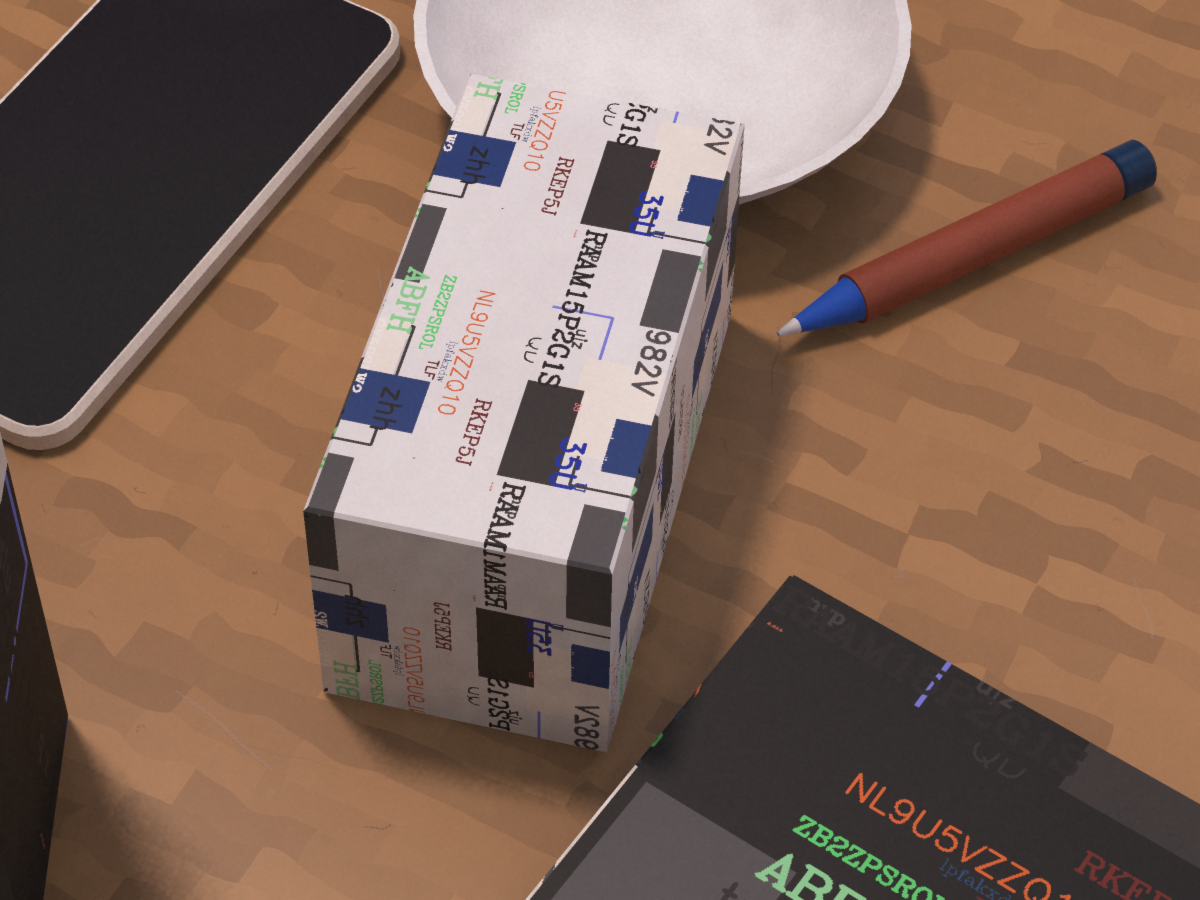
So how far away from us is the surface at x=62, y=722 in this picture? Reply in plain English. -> Its depth is about 63.1 centimetres.
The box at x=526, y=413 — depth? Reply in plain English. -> The depth is 60.5 centimetres.
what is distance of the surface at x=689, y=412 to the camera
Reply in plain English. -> I'd estimate 66.2 centimetres.
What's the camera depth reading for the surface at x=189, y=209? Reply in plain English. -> Somewhere near 71.9 centimetres.
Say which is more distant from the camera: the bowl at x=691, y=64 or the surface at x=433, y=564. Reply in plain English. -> That would be the bowl at x=691, y=64.
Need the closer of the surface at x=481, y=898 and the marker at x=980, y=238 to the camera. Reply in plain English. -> Looks like the surface at x=481, y=898.
